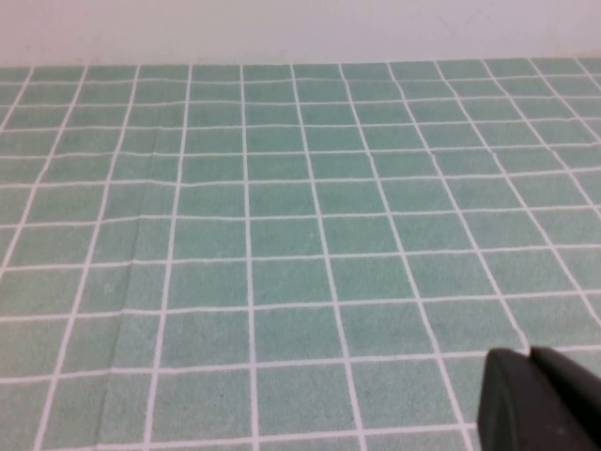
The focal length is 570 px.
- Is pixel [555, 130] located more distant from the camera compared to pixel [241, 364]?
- yes
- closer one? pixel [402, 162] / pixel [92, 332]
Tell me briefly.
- Pixel [92, 332] is nearer.
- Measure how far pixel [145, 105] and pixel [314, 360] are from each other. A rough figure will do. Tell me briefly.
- Best guess: 29 cm.
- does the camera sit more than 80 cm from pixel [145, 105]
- no
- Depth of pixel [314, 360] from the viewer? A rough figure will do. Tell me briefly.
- Roughly 29 cm.
